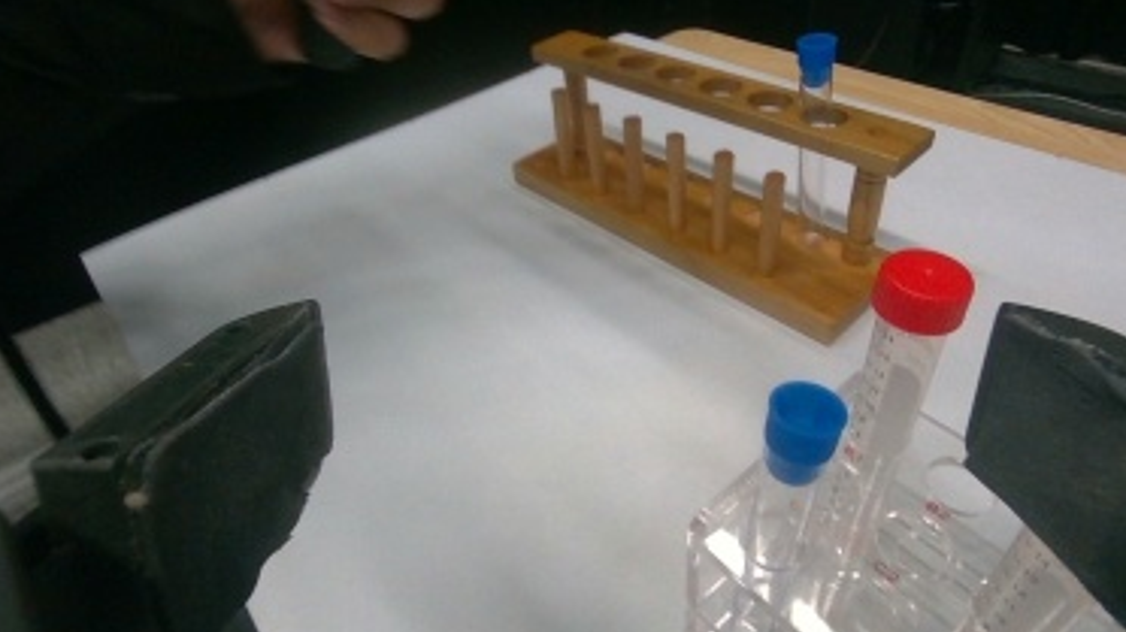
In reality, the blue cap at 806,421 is 15 millimeters wide.
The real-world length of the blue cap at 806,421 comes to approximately 22 millimeters.
